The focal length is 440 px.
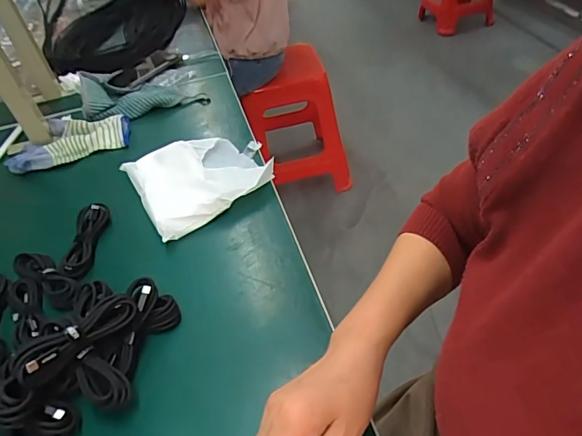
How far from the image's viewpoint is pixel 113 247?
1.873 feet

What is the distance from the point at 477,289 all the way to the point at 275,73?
4.458ft

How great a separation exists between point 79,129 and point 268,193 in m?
0.365

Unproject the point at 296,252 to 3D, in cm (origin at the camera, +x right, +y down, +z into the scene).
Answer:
(0.6, 4.0, 50.8)

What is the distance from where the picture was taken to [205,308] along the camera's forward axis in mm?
486

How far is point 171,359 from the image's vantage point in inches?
18.03

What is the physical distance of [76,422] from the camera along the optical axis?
402 mm

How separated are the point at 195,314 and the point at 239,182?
196 mm

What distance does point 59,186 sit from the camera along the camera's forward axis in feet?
2.287

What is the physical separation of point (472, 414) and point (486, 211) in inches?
4.68

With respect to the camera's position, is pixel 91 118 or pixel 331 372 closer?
pixel 331 372

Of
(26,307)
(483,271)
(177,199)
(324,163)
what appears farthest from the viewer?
(324,163)

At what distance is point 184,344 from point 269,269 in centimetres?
12.0

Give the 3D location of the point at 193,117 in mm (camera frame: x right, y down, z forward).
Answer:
(-171, -177, 786)

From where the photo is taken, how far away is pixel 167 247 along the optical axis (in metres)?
0.552

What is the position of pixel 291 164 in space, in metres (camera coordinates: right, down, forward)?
(0.004, -0.195, 1.616)

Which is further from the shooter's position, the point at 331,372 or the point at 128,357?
the point at 128,357

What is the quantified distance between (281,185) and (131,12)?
746mm

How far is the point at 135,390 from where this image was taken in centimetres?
43.7

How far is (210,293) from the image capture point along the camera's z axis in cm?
49.6

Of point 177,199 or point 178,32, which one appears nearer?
point 177,199

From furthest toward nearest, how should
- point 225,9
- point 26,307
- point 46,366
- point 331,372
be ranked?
point 225,9, point 26,307, point 46,366, point 331,372

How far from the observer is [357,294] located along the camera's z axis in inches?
55.25
